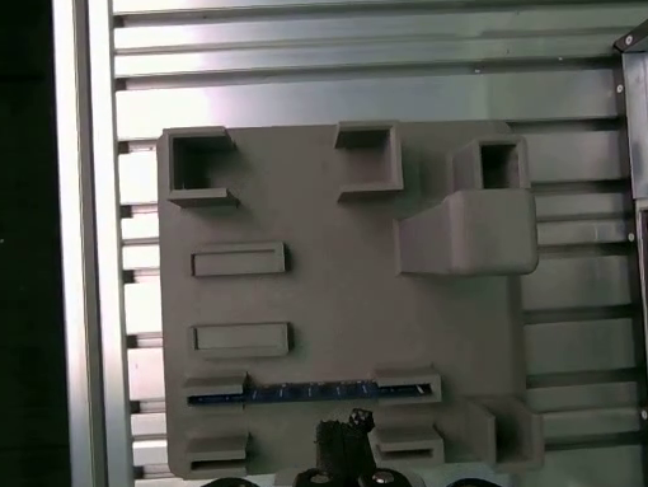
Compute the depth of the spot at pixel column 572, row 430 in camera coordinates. 31.3 cm
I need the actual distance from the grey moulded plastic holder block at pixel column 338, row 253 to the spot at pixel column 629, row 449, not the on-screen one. 21.9 cm
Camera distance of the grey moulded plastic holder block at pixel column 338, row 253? 30.2 cm
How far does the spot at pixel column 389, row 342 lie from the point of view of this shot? 30.2 cm
